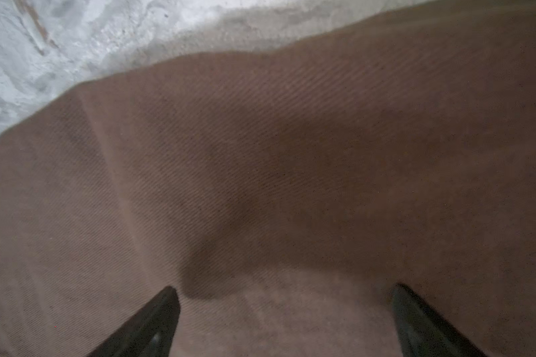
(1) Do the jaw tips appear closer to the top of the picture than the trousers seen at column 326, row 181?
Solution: No.
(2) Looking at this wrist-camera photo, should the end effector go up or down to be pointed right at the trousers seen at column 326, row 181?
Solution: Up in the wrist-cam view.
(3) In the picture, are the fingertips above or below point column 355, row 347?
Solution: The fingertips appear above point column 355, row 347 in the picture.
